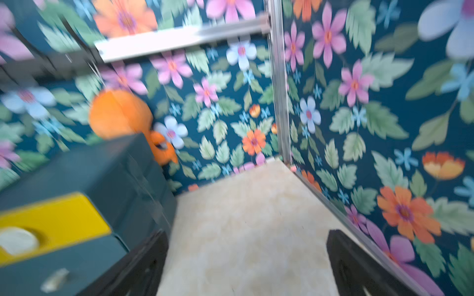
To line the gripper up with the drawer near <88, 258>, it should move 238 mm left and 167 mm down.
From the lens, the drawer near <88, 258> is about 249 mm away.
